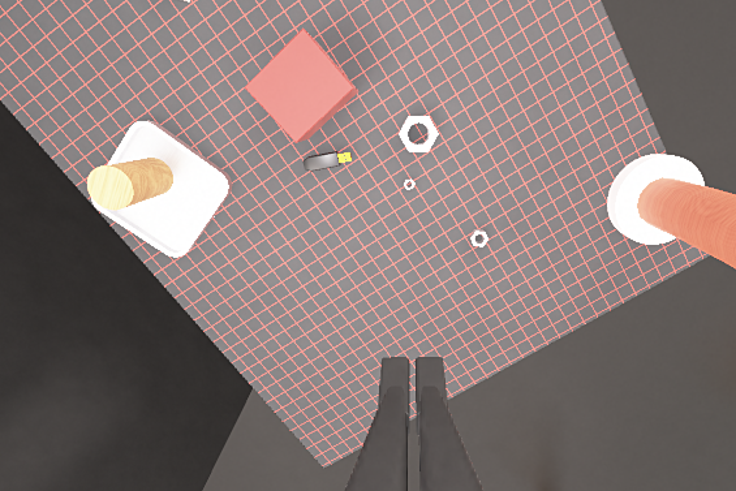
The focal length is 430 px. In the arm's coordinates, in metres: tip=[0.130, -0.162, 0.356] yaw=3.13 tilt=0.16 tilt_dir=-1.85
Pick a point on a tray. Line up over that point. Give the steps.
Tray: at (186, 194)
Where the gripper would land: (396, 195)
Error right in the image ~ -0.208 m
Error up in the image ~ 0.006 m
Image right, in the arm's axes = (cos(yaw), sin(yaw)) = (cos(3.13), sin(3.13)) = (-1.000, 0.012)
Image up, in the arm's axes = (-sin(yaw), cos(yaw)) = (-0.012, -1.000)
Move = error right * image right + error up * image up = -0.208 * (-1.000, 0.012) + 0.006 * (-0.012, -1.000) = (0.208, -0.008) m
New position = tip + move = (0.130, -0.162) + (0.208, -0.008) = (0.338, -0.170) m
Length of the move = sqrt(0.208**2 + (-0.008)**2) = 0.208 m
Lined up before moving (within 0.02 m)? 0.208 >= 0.02, so no
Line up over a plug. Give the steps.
Plug: at (326, 160)
Where the gripper would land: (396, 195)
Error right in the image ~ -0.067 m
Error up in the image ~ 0.037 m
Image right, in the arm's axes = (cos(yaw), sin(yaw)) = (cos(3.13), sin(3.13)) = (-1.000, 0.012)
Image up, in the arm's axes = (-sin(yaw), cos(yaw)) = (-0.012, -1.000)
Move = error right * image right + error up * image up = -0.067 * (-1.000, 0.012) + 0.037 * (-0.012, -1.000) = (0.067, -0.038) m
New position = tip + move = (0.130, -0.162) + (0.067, -0.038) = (0.197, -0.200) m
Length of the move = sqrt(0.067**2 + (-0.038)**2) = 0.077 m
Lined up before moving (within 0.02 m)? 0.077 >= 0.02, so no
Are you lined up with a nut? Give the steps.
Nut: at (426, 142)
Where the gripper would land: (396, 195)
Error right in the image ~ 0.028 m
Error up in the image ~ 0.053 m
Image right, in the arm's axes = (cos(yaw), sin(yaw)) = (cos(3.13), sin(3.13)) = (-1.000, 0.012)
Image up, in the arm's axes = (-sin(yaw), cos(yaw)) = (-0.012, -1.000)
Move = error right * image right + error up * image up = 0.028 * (-1.000, 0.012) + 0.053 * (-0.012, -1.000) = (-0.029, -0.053) m
New position = tip + move = (0.130, -0.162) + (-0.029, -0.053) = (0.101, -0.215) m
Length of the move = sqrt((-0.029)**2 + (-0.053)**2) = 0.060 m
Lined up (within 0.02 m)? 0.060 >= 0.02, so no
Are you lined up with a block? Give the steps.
Block: at (301, 87)
Where the gripper would land: (396, 195)
Error right in the image ~ -0.076 m
Error up in the image ~ 0.100 m
Image right, in the arm's axes = (cos(yaw), sin(yaw)) = (cos(3.13), sin(3.13)) = (-1.000, 0.012)
Image up, in the arm's axes = (-sin(yaw), cos(yaw)) = (-0.012, -1.000)
Move = error right * image right + error up * image up = -0.076 * (-1.000, 0.012) + 0.100 * (-0.012, -1.000) = (0.075, -0.101) m
New position = tip + move = (0.130, -0.162) + (0.075, -0.101) = (0.205, -0.263) m
Length of the move = sqrt(0.075**2 + (-0.101)**2) = 0.126 m
Lined up (within 0.02 m)? 0.126 >= 0.02, so no
